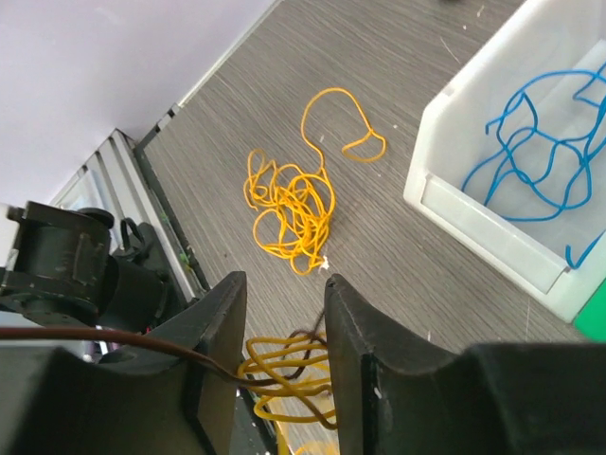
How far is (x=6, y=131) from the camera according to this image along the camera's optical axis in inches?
20.46

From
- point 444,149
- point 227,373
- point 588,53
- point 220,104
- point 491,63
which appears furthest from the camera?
point 220,104

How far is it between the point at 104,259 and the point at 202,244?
0.346ft

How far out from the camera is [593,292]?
19.0cm

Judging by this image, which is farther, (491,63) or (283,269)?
(283,269)

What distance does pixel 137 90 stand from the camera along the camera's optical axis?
57.5 cm

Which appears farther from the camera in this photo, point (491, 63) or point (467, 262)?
point (467, 262)

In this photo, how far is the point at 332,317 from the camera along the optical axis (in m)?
0.111

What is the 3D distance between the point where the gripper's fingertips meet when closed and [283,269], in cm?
19.6

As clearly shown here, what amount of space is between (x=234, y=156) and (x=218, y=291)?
1.085ft

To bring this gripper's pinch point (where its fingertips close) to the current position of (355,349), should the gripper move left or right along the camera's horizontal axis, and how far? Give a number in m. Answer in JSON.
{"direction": "right", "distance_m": 0.017}

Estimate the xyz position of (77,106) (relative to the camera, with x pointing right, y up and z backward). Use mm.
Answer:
(-307, 164, -546)

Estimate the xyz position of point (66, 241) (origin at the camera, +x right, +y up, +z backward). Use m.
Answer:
(-0.174, -0.010, -0.294)

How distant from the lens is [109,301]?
33.4 centimetres

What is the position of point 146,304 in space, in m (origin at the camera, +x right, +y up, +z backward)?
(-0.141, -0.070, -0.363)

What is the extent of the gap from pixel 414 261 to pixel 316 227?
0.081 m

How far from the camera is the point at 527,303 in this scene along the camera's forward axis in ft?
0.800

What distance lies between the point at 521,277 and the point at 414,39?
0.245m

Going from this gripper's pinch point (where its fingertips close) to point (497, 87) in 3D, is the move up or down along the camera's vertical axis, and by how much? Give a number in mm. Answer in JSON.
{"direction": "up", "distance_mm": 102}

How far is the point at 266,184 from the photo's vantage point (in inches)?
15.42

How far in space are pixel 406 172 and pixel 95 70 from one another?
1.452 ft

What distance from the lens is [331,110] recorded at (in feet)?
1.270

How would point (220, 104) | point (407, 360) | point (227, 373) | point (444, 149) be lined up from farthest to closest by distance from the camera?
1. point (220, 104)
2. point (444, 149)
3. point (227, 373)
4. point (407, 360)

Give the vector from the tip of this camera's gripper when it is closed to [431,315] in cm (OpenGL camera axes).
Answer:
(9.1, -3.7, -12.0)

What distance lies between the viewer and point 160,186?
48.8cm

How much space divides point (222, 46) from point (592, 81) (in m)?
0.477

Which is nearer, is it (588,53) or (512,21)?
(512,21)
